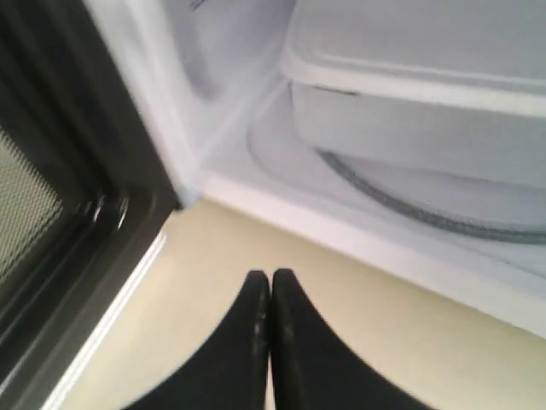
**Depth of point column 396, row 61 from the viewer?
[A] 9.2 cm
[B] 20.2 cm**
[B]

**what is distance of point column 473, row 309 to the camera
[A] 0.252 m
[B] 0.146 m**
[A]

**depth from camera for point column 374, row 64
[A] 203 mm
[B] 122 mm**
[A]

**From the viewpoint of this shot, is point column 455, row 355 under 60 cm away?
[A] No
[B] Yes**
[B]

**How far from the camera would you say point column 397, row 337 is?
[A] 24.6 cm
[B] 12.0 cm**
[A]

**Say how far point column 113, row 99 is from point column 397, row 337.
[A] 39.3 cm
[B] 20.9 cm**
[B]

